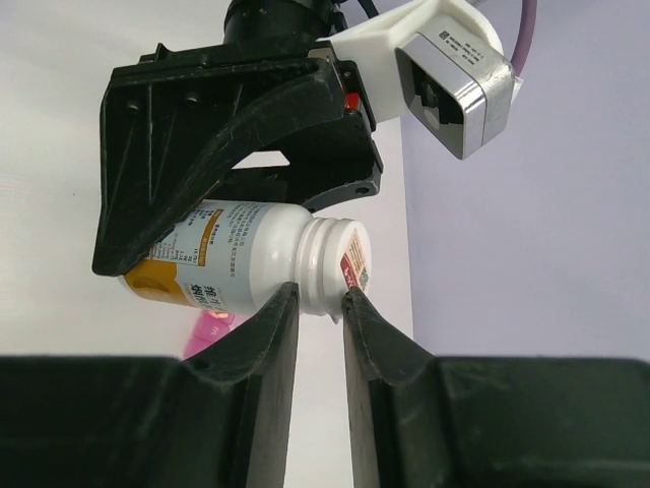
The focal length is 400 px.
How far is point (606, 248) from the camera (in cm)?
58.1
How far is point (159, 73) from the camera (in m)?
0.15
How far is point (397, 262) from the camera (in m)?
0.79
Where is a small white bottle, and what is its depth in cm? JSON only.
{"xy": [224, 258], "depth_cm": 15.0}
